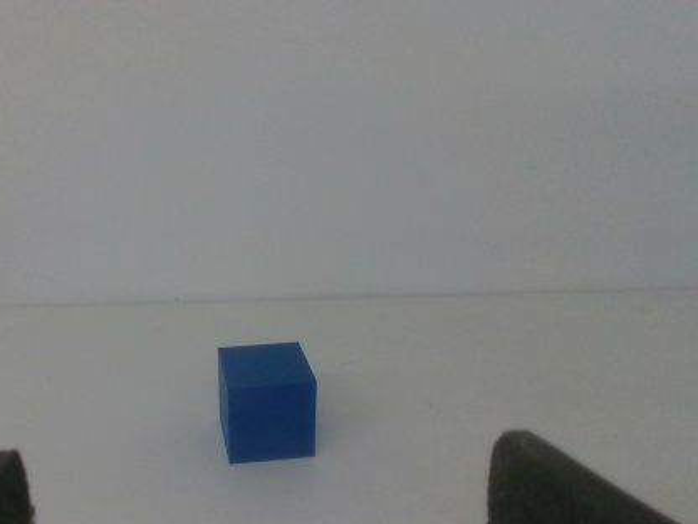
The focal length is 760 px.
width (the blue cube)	2.2 in.
